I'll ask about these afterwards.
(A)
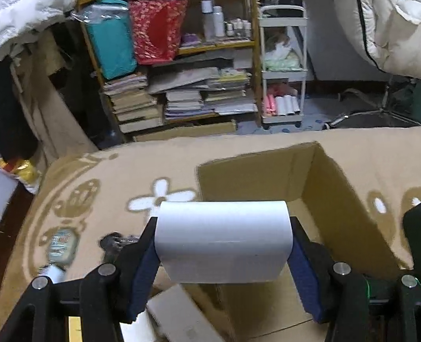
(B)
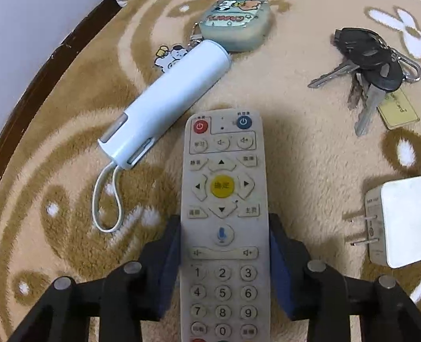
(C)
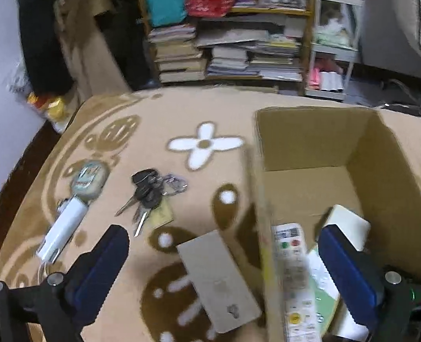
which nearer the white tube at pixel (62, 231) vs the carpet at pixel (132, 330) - The carpet.
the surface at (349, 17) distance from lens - 902 millimetres.
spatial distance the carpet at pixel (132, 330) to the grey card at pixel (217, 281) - 115 millimetres.
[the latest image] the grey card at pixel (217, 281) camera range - 234 millimetres.
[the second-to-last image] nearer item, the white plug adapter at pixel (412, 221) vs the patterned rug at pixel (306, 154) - The white plug adapter.
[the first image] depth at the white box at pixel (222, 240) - 104 millimetres.
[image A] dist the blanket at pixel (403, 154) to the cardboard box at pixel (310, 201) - 274 millimetres.
